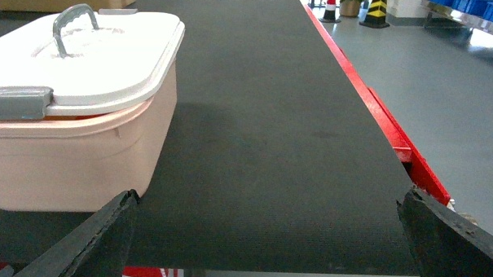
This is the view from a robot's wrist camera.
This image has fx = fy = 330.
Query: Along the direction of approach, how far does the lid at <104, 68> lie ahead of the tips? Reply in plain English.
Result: The forward distance from the fingertips along the tool axis to the lid at <104, 68> is 25 cm.
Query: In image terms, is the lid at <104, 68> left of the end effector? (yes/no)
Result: yes
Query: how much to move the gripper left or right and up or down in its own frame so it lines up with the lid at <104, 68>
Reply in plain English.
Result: The alignment correction needed for the lid at <104, 68> in the gripper frame is 15 cm to the left and 5 cm down.
